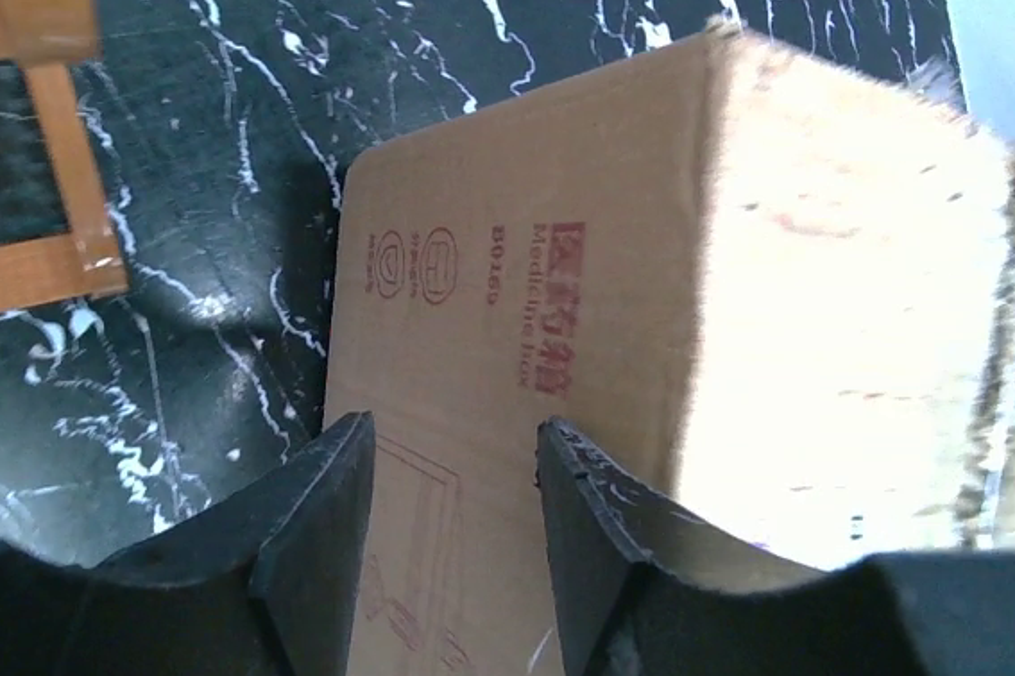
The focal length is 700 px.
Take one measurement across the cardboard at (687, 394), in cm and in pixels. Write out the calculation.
True span ≈ 20.2 cm
Edges: (328, 394), (976, 394)
Apparent span = 976 − 328 = 648 px
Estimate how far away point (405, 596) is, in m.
0.20
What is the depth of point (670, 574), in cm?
6.7
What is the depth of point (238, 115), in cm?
26.4
